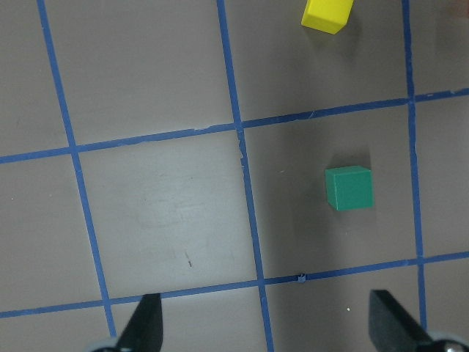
In which direction and by how much should the end effector translate sideways to align with the green cube? I need it in centimeters.

13 right

How far ahead of the fingertips is the green cube, measured along the gripper's pointing direction? I need it in centimeters. Number only.

28

In the wrist-mounted camera's frame, is an up or a down shift needed to point at the green cube?

up

